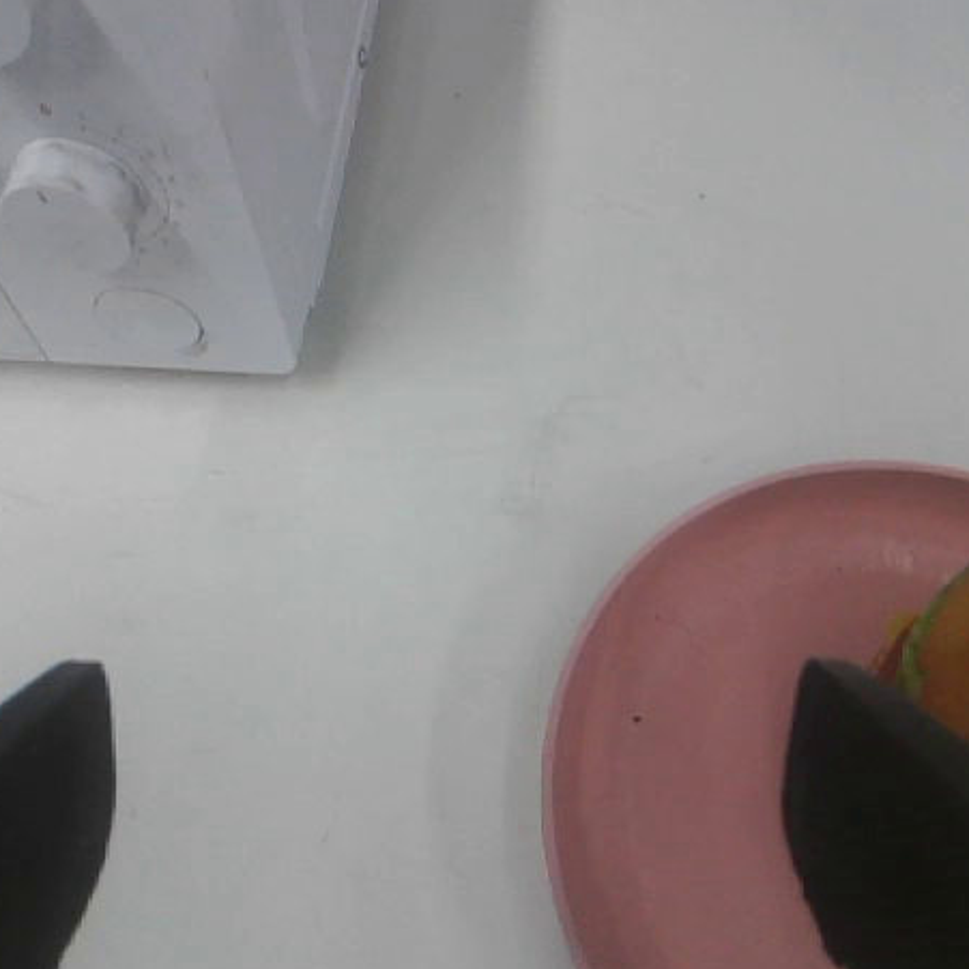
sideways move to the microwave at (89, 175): left 94 mm
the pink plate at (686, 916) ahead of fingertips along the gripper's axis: 133 mm
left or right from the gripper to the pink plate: right
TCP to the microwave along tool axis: 202 mm
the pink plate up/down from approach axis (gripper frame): down 154 mm
